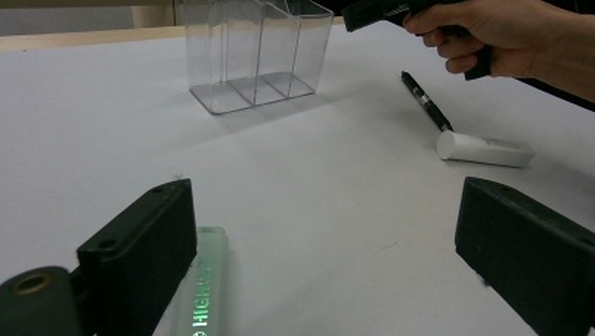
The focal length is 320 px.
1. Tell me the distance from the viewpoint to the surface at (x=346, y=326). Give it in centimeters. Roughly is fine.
17 cm
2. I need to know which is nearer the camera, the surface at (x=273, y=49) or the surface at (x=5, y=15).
the surface at (x=273, y=49)
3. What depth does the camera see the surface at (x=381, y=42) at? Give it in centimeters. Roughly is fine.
55 cm
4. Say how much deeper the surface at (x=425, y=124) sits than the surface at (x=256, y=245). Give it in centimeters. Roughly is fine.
15 cm
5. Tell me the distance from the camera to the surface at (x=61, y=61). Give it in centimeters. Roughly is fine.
33 cm
